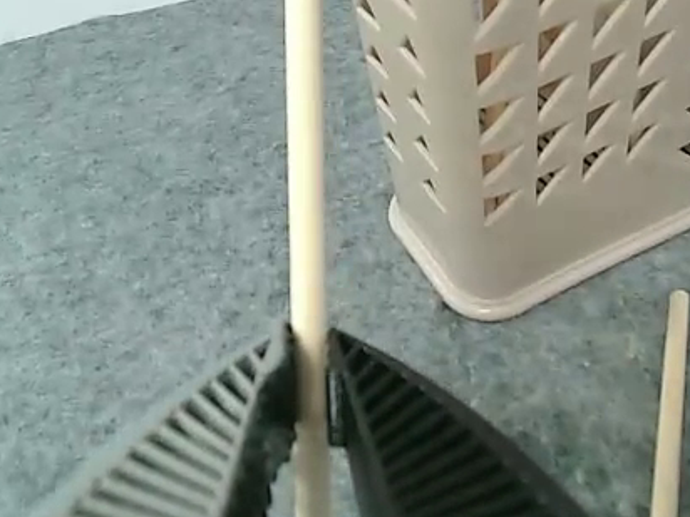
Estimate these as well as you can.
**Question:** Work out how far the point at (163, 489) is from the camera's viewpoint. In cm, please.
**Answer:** 9.1 cm.

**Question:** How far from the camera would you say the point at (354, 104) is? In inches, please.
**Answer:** 12.8 in.

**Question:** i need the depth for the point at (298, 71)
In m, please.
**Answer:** 0.125 m.

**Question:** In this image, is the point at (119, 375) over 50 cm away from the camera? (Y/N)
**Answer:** N.

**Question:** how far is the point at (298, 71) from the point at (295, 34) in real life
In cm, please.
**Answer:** 0.6 cm.

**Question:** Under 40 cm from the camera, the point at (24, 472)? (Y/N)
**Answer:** Y.

